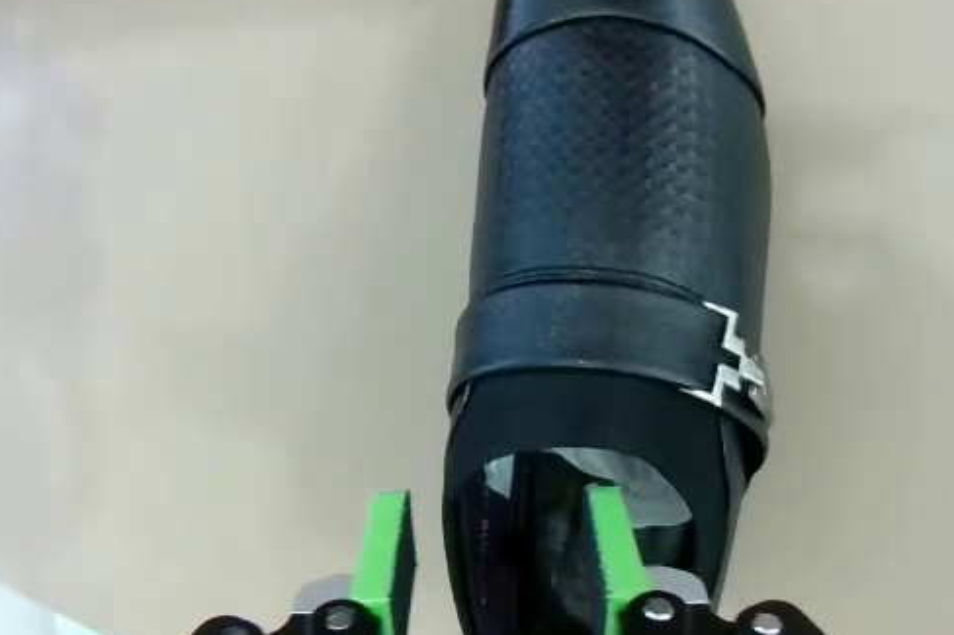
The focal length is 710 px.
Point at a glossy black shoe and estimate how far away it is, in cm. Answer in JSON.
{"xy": [608, 366], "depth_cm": 15.4}
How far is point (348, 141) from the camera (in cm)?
25.2
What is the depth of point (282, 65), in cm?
25.3
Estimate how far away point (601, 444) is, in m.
0.151
